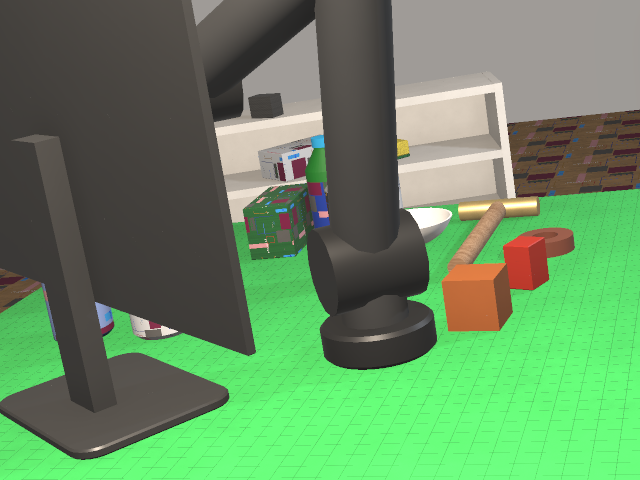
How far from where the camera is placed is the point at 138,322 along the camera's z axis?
4.501 feet

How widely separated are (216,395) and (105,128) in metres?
0.291

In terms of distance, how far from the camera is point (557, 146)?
5.171 meters

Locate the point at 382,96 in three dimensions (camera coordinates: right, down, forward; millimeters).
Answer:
(57, -132, 1085)

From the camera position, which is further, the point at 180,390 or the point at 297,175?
the point at 297,175

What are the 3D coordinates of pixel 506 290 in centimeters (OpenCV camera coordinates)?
(19.7, 5.3, 125.2)

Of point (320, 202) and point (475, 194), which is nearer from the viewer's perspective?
point (320, 202)

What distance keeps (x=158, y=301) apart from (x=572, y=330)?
428 millimetres

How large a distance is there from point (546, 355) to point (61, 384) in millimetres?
505

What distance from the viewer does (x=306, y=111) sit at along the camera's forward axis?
8.142ft

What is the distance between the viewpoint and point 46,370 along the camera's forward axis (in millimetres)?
1333

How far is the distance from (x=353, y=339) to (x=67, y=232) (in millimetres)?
296

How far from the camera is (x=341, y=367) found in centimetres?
119.4

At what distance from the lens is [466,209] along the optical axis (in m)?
1.659

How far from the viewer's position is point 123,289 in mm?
1082

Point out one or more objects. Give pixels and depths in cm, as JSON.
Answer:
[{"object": "block", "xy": [526, 262], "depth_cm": 132.4}, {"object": "box", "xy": [279, 222], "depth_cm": 162.5}]

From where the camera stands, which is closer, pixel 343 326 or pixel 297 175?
pixel 343 326

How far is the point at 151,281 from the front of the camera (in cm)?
102.9
